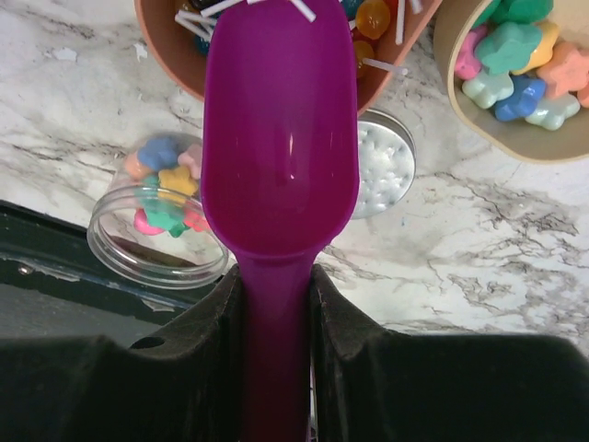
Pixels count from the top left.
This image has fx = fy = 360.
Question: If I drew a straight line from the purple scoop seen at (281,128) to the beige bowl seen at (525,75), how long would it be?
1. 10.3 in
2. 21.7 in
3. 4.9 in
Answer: 3. 4.9 in

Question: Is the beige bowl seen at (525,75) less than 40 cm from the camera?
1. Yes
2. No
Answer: 1. Yes

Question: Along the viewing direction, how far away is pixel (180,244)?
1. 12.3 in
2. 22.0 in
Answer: 1. 12.3 in

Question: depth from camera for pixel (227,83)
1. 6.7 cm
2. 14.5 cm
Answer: 2. 14.5 cm

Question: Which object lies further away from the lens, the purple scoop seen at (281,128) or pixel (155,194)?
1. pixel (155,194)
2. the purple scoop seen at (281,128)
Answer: 1. pixel (155,194)

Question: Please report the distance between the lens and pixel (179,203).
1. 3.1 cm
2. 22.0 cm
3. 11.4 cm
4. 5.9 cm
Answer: 2. 22.0 cm

